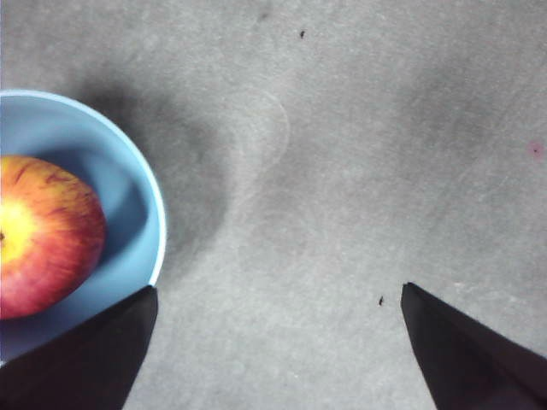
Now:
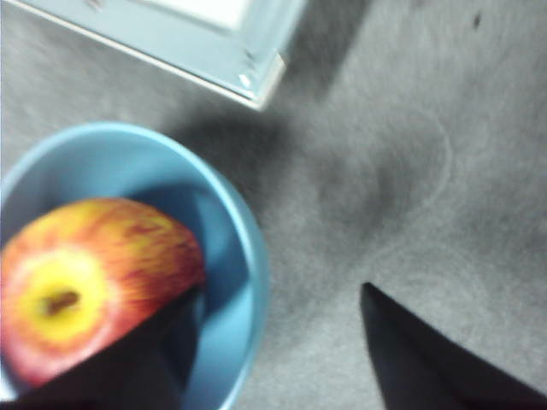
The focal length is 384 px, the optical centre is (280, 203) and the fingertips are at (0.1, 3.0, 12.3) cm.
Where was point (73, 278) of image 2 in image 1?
[4, 216]
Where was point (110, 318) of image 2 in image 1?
[40, 245]
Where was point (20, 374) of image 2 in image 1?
out of view
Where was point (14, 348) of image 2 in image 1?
out of view
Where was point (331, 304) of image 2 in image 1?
[211, 239]
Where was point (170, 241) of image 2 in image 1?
[80, 189]
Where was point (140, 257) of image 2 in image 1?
[60, 198]
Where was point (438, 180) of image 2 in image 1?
[282, 145]
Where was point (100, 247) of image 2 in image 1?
[25, 190]
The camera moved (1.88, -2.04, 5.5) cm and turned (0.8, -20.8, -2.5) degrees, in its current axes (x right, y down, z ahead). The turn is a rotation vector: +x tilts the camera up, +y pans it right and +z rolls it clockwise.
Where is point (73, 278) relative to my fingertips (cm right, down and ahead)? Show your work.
In image 1: (4, 216)
Lens distortion: small
Corrected for the turn = (4, 216) rotated by (-0.8, 20.8, 2.5) degrees = (177, 212)
Disparity in x = 177 - 73 = 104 px
Pixels from centre = 177 - 280 = -103 px
Depth = (focal length * move right - pixels from centre * move ahead) / disparity = (384 * 1.88 - (-103) * 5.5) / 104 = (721.92 - (-566.5)) / 104 = 1288.42 / 104 = 12.4 cm
Right of the camera = (x - centre x) * depth / focal length = (73 - 280) * 12.4 / 384 = -6.7 cm
Down from the camera = (y - centre y) * depth / focal length = (278 - 203) * 12.4 / 384 = 2.4 cm
From the fingertips = (right, down, depth) - fingertips = (-6.7, 2.4, 12.4) - (0.1, 3.0, 12.3) = (-6.8, -0.6, 0.1) cm
Between the fingers? no
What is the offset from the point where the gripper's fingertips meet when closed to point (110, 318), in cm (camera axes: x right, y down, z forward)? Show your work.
In image 1: (40, 245)
Lens distortion: small
Corrected for the turn = (40, 245) rotated by (-0.8, 20.8, 2.5) degrees = (202, 238)
Disparity in x = 202 - 110 = 92 px
Pixels from centre = 202 - 280 = -78 px
Depth = (focal length * move right - pixels from centre * move ahead) / disparity = (384 * 1.88 - (-78) * 5.5) / 92 = (721.92 - (-429)) / 92 = 1150.92 / 92 = 12.5 cm
Right of the camera = (x - centre x) * depth / focal length = (110 - 280) * 12.5 / 384 = -5.5 cm
Down from the camera = (y - centre y) * depth / focal length = (318 - 203) * 12.5 / 384 = 3.7 cm
From the fingertips = (right, down, depth) - fingertips = (-5.5, 3.7, 12.5) - (0.1, 3.0, 12.3) = (-5.6, 0.7, 0.2) cm
Between the fingers? no
